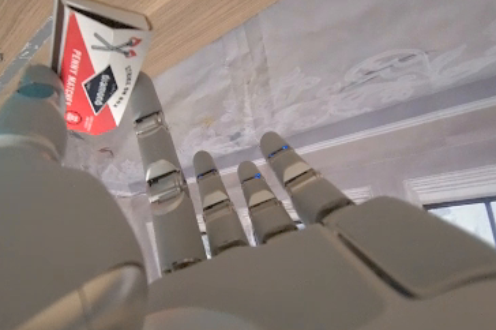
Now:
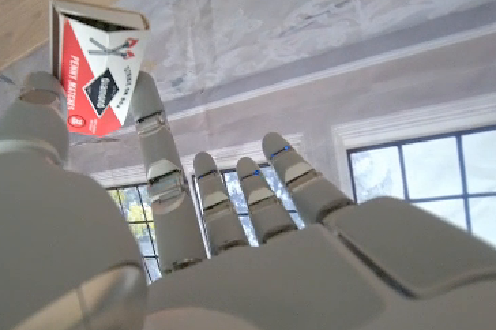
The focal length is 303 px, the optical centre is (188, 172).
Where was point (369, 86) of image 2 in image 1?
[445, 139]
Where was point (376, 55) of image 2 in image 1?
[450, 107]
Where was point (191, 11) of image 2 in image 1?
[247, 71]
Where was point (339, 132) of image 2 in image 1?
[413, 187]
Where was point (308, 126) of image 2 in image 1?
[376, 180]
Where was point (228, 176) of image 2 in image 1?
hidden
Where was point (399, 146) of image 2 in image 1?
[488, 203]
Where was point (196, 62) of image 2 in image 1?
[254, 117]
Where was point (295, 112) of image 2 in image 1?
[360, 166]
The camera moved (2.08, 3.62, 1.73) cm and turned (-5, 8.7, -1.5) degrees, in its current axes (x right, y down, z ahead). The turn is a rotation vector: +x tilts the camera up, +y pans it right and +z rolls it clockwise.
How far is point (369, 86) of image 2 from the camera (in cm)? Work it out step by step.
Match in image 1: (445, 139)
Lens distortion: small, but non-square pixels can throw off triangulation
Depth ≈ 36.8 cm
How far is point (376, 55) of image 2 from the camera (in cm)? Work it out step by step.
Match in image 1: (450, 107)
Lens distortion: small, but non-square pixels can throw off triangulation
Depth ≈ 36.1 cm
